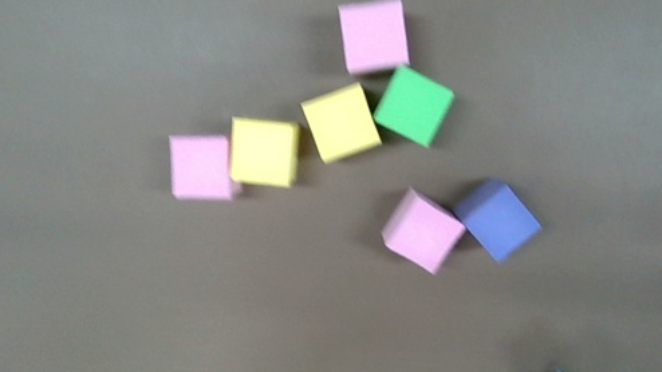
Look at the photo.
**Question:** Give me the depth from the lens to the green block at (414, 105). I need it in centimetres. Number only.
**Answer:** 51.8

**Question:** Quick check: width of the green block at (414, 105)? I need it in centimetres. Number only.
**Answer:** 6.4

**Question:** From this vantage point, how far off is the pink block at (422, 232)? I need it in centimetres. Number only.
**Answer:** 54.8

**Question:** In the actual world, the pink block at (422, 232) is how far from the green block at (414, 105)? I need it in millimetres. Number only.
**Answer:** 131

